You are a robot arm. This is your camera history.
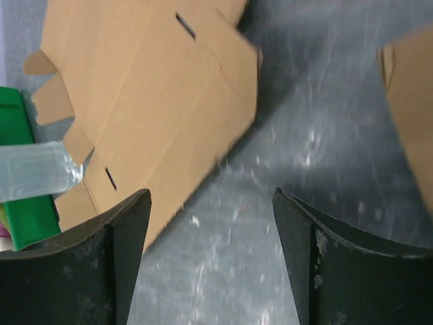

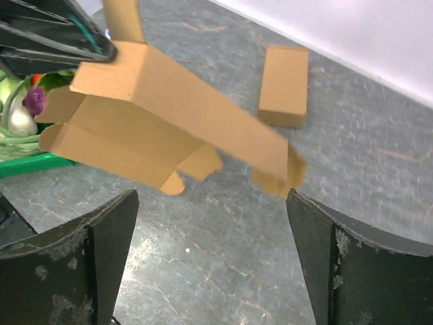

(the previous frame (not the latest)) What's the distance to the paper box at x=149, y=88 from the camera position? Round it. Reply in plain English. The depth of the paper box at x=149, y=88 is 9 in.
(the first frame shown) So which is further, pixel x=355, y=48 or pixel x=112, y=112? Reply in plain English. Of pixel x=355, y=48 and pixel x=112, y=112, the one sitting further away is pixel x=112, y=112.
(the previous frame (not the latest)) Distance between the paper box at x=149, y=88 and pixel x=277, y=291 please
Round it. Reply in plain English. Pixel x=277, y=291 lies at a distance from the paper box at x=149, y=88 of about 7 in.
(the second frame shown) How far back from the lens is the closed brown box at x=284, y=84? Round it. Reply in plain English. The camera's distance to the closed brown box at x=284, y=84 comes out to 21 in.
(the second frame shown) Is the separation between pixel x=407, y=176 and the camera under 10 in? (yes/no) No.
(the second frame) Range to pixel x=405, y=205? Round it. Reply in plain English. The image puts pixel x=405, y=205 at a depth of 19 in.
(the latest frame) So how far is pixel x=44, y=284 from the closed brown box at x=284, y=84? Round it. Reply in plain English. Between pixel x=44, y=284 and the closed brown box at x=284, y=84, the distance is 21 in.
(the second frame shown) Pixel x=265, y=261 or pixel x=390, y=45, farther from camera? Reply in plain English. Of pixel x=265, y=261 and pixel x=390, y=45, the camera is farther from pixel x=390, y=45.
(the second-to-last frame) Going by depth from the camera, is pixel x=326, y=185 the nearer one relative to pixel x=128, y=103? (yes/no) Yes.
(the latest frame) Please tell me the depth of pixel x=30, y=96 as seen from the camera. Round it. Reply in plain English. Pixel x=30, y=96 has a depth from the camera of 20 in.
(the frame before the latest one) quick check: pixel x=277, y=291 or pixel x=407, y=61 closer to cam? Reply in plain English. The nearer to the camera, of pixel x=277, y=291 and pixel x=407, y=61, is pixel x=407, y=61.
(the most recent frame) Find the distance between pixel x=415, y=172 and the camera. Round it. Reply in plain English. The camera sees pixel x=415, y=172 at a depth of 20 in.
